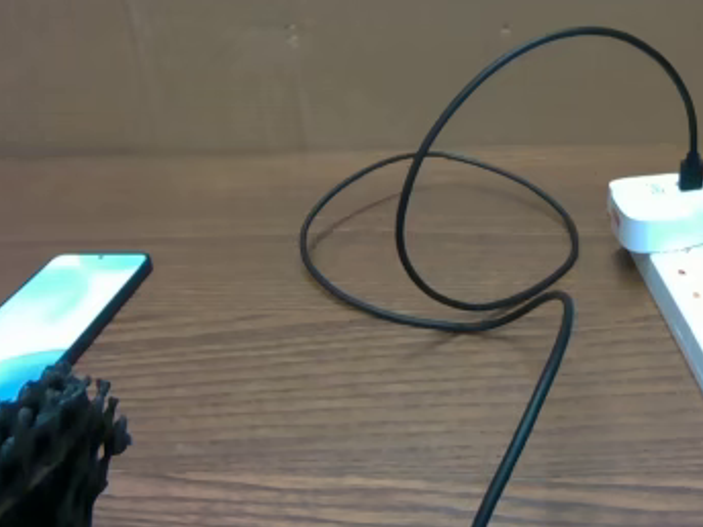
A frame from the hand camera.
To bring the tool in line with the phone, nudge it left.
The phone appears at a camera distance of 39.8 cm.
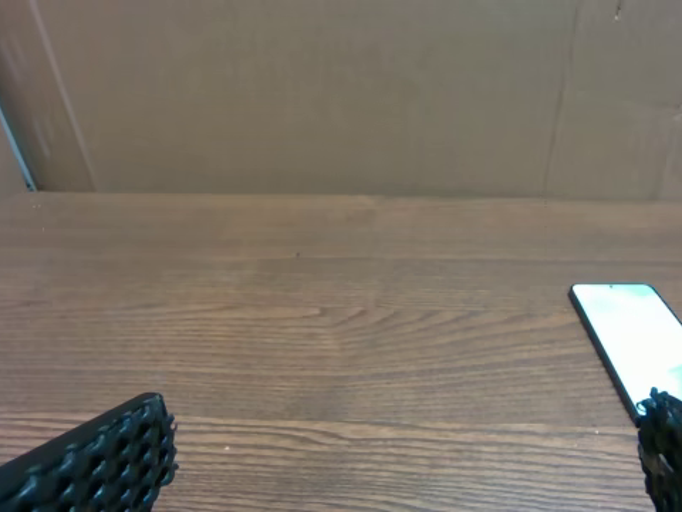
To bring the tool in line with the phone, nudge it right.
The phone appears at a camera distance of 34.1 cm.
